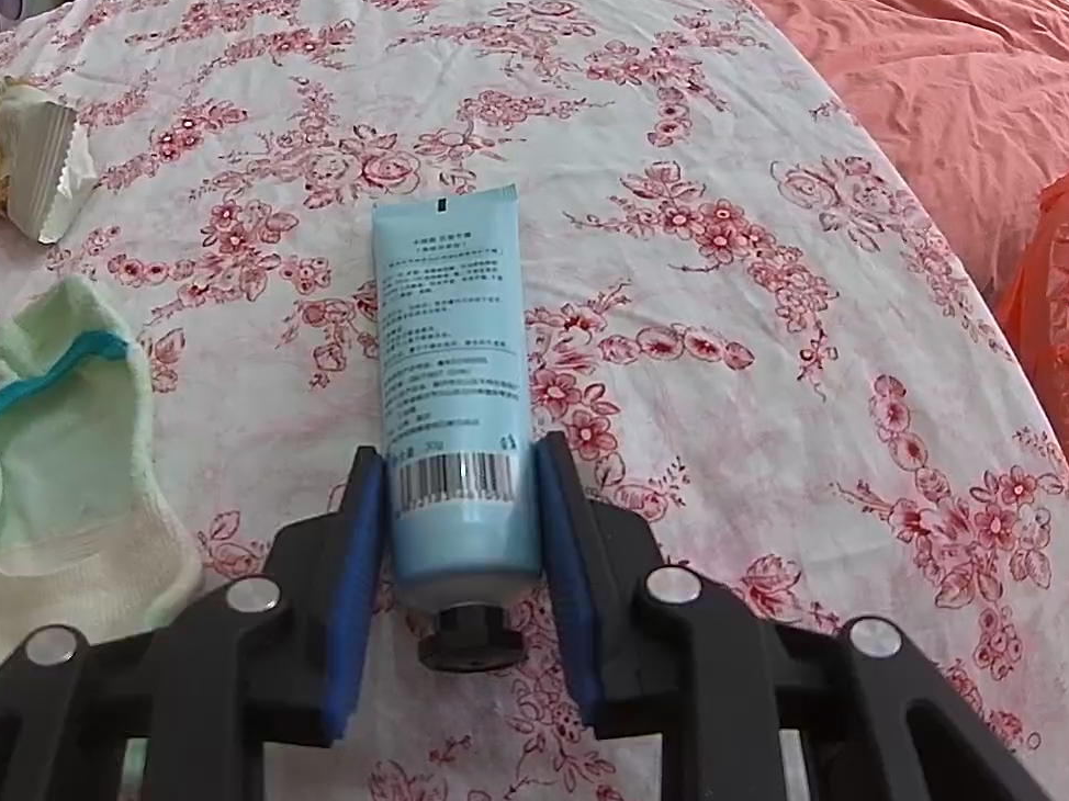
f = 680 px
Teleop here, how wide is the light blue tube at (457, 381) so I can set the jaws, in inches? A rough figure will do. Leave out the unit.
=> 1
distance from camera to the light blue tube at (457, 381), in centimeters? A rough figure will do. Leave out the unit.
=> 12
